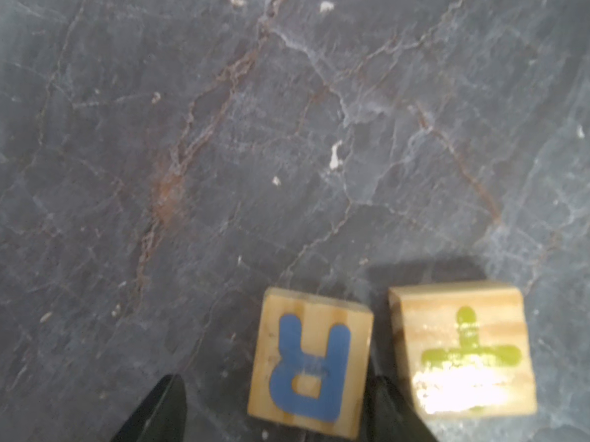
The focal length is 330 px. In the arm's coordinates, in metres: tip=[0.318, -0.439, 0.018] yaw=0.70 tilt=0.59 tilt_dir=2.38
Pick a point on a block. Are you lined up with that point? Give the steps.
Block: pixel (309, 372)
Going straight down, the gripper lands at: (271, 397)
Offset right in the image ≈ 0.011 m
Offset up in the image ≈ 0.009 m
Image right, in the arm's axes = (cos(yaw), sin(yaw)) = (cos(0.70), sin(0.70)) = (0.765, 0.644)
Image up, in the arm's axes = (-sin(yaw), cos(yaw)) = (-0.644, 0.765)
Move = offset right × image right + offset up × image up = 0.011 × (0.765, 0.644) + 0.009 × (-0.644, 0.765) = (0.003, 0.014) m
Goal = tip + move = (0.318, -0.439) + (0.003, 0.014) = (0.321, -0.425) m
Distance to move = √(0.003² + 0.014²) = 0.014 m
Lined up (within 0.02 m)? 0.014 < 0.02, so yes
